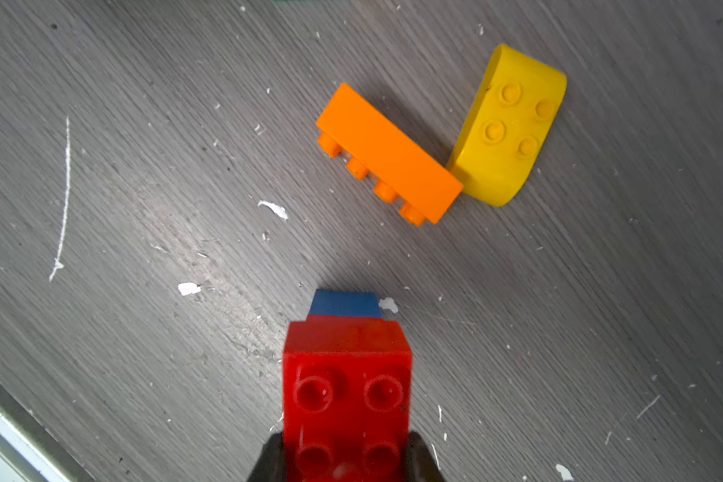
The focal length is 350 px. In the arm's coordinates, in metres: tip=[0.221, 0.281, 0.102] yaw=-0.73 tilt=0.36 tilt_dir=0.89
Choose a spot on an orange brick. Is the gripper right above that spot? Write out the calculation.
Orange brick: at (357, 131)
Where the gripper would land: (351, 449)
Offset right in the picture ≈ 0.001 m
Offset up in the picture ≈ 0.089 m
Picture right, in the arm's axes = (cos(yaw), sin(yaw)) = (cos(-0.73), sin(-0.73)) = (0.745, -0.667)
Picture up, in the arm's axes = (-sin(yaw), cos(yaw)) = (0.667, 0.745)
Move = offset right × picture right + offset up × picture up = 0.001 × (0.745, -0.667) + 0.089 × (0.667, 0.745) = (0.060, 0.066) m
Target = tip + move = (0.221, 0.281) + (0.060, 0.066) = (0.281, 0.347) m
Length of the move = √(0.060² + 0.066²) = 0.089 m
Lined up (within 0.02 m)? 0.089 ≥ 0.02, so no
